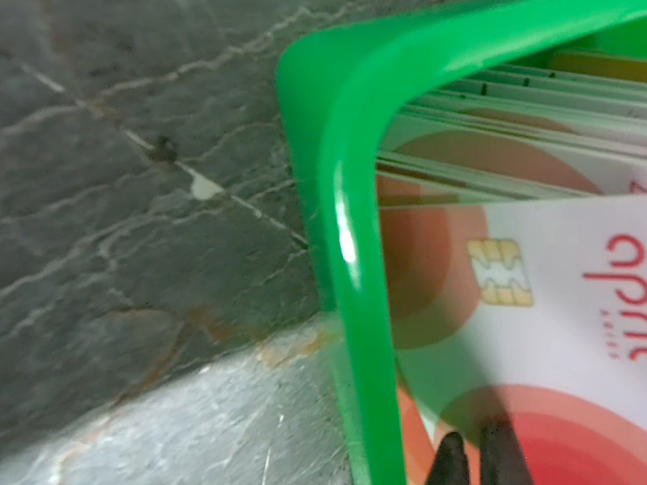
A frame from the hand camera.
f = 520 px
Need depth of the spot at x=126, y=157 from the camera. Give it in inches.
3.2
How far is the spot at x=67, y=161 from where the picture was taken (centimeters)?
7.9
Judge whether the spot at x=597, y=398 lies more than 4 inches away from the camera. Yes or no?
no
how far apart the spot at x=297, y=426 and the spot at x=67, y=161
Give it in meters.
0.068
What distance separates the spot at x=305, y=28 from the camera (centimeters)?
8.2
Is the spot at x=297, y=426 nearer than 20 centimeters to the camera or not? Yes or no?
yes
